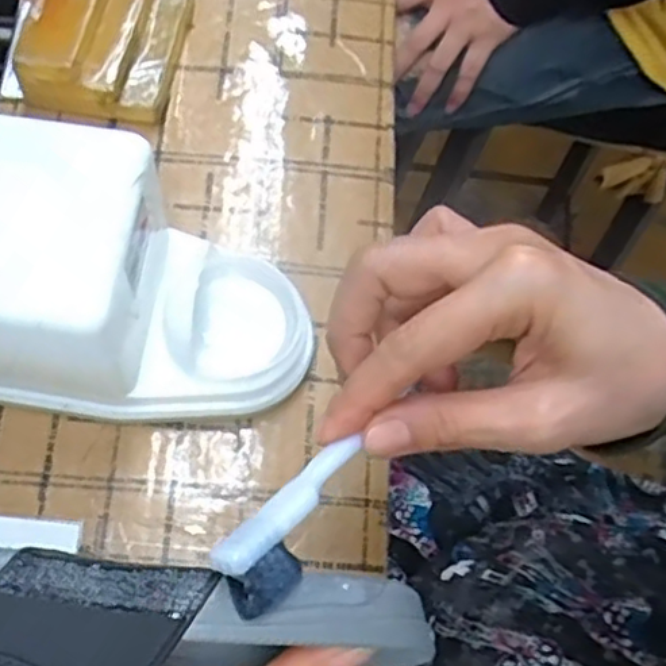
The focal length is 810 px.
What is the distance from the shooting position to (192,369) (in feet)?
1.26

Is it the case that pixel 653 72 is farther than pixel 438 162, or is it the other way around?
pixel 438 162

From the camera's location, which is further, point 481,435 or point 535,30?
point 535,30

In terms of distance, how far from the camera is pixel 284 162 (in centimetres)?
47.1

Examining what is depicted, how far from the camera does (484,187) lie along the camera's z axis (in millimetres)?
1399

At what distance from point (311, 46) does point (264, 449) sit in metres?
0.26

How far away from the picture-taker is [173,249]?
0.41 meters

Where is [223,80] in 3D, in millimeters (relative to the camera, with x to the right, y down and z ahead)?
(-66, -150, 493)

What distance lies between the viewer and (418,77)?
0.68m

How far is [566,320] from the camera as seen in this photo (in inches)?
9.74

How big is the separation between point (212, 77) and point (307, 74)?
0.186 ft

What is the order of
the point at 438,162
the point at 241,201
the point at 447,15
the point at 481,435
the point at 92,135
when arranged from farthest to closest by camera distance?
the point at 438,162, the point at 447,15, the point at 241,201, the point at 92,135, the point at 481,435

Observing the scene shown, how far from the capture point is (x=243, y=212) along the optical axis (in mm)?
455

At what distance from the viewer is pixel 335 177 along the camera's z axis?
471 mm

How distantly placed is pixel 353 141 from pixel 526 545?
0.807ft

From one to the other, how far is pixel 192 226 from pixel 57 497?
0.546 feet

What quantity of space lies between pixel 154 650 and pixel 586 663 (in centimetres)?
24.4

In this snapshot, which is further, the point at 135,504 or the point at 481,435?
the point at 135,504

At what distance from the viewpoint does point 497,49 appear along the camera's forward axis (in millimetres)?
668

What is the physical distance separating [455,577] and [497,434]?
206 mm

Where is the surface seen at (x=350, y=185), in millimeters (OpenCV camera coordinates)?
(9, -83, 472)

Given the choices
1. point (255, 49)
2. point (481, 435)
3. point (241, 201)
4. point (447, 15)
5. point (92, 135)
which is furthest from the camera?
point (447, 15)

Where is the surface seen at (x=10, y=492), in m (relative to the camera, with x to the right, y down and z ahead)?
(-0.157, 0.077, 0.373)
